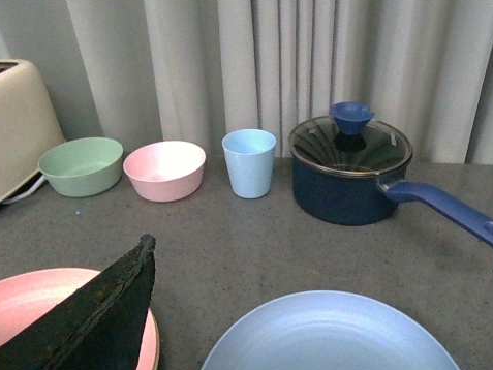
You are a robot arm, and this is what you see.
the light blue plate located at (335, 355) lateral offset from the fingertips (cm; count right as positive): 3.5
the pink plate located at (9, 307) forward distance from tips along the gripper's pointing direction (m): 0.204
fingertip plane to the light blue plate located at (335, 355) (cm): 16.2
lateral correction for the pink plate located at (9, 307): left
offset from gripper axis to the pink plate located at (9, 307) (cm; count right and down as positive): (-28.7, 26.0)
